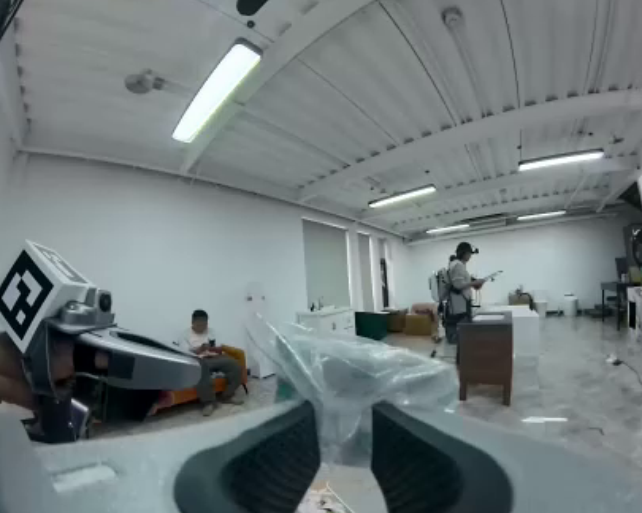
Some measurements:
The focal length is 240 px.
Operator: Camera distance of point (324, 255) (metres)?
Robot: Close to 4.89 m.
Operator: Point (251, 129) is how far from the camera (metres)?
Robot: Its depth is about 2.49 m.
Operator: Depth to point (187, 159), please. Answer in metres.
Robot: Maybe 2.69 m.
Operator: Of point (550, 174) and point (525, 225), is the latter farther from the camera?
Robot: yes
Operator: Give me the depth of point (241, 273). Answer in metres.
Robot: Somewhere near 3.45 m.
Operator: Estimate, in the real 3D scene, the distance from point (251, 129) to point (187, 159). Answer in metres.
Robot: Roughly 0.90 m in a straight line.
